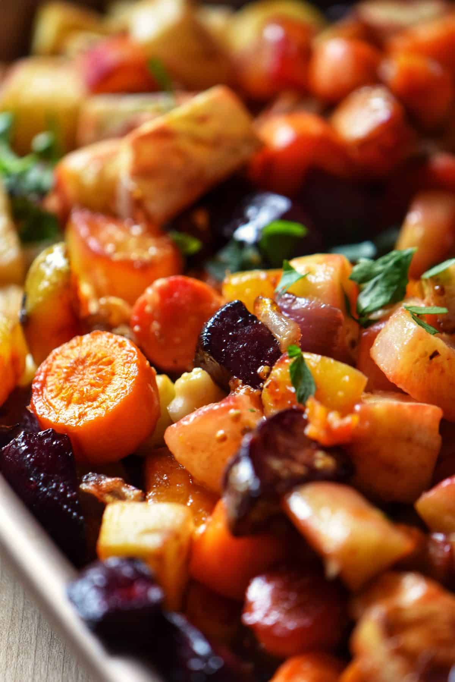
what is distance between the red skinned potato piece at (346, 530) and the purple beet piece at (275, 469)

about 20 mm

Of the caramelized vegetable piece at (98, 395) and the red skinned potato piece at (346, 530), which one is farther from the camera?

the caramelized vegetable piece

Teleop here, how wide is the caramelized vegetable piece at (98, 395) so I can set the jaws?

about 29 mm

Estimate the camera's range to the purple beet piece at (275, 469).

about 218 mm

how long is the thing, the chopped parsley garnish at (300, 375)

about 13 mm

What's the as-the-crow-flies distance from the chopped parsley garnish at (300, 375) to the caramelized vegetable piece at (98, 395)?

about 50 mm

